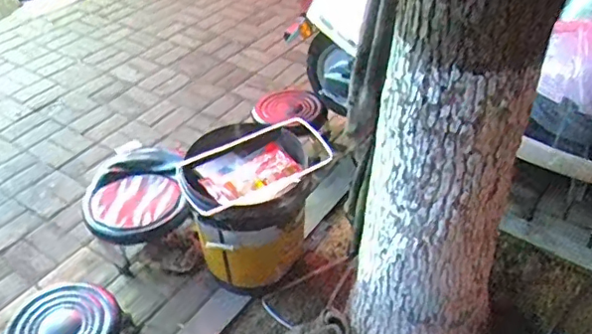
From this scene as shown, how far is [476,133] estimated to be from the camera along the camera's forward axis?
97.7 centimetres

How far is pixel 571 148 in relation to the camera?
1731 millimetres

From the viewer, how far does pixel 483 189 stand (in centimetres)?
108.8

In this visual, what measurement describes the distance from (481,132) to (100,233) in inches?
47.34

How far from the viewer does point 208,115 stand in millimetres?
2535

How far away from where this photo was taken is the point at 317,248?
6.273 feet

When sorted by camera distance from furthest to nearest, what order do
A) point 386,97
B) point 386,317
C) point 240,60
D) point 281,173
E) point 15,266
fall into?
point 240,60
point 15,266
point 281,173
point 386,317
point 386,97

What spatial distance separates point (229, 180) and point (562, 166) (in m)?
1.054

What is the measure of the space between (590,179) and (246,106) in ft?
4.608

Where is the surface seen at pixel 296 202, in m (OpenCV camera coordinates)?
(0.001, 0.097, 1.553)

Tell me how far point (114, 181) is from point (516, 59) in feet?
4.607

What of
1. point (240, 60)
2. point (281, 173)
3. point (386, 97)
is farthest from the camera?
point (240, 60)

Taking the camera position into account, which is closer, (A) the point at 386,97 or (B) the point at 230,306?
(A) the point at 386,97

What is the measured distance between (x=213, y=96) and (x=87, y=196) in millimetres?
902

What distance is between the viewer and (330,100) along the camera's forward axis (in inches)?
92.77

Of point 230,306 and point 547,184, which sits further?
point 547,184

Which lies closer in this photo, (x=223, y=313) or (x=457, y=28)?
(x=457, y=28)

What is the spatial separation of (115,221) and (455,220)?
3.581 ft

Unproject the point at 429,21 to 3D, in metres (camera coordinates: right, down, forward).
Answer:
(0.210, -0.229, 0.888)

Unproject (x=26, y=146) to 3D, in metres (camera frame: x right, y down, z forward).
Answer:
(-1.110, -0.084, 2.325)

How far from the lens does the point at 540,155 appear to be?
1.763m

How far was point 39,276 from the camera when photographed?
6.053 ft

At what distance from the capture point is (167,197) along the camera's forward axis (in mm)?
1804
